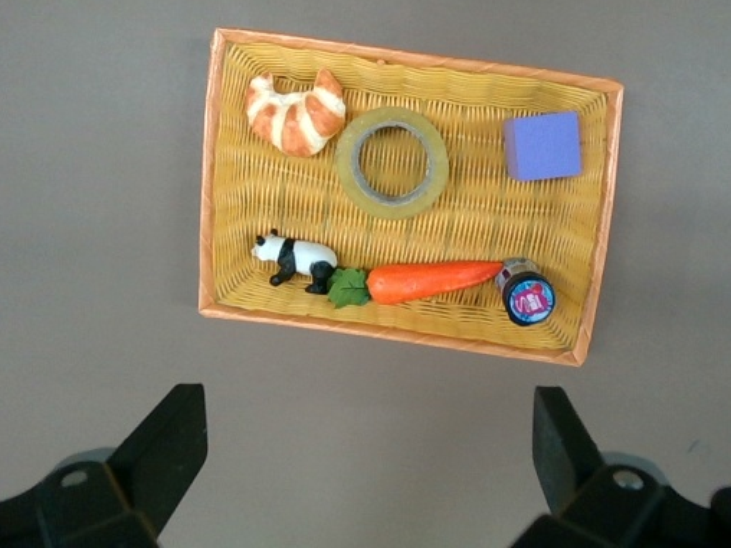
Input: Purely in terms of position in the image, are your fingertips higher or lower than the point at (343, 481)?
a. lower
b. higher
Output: b.
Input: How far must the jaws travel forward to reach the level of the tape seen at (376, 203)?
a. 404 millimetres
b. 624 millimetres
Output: a.
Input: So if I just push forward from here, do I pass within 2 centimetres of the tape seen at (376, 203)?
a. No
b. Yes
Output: a.
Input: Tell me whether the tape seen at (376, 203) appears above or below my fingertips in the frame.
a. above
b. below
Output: a.
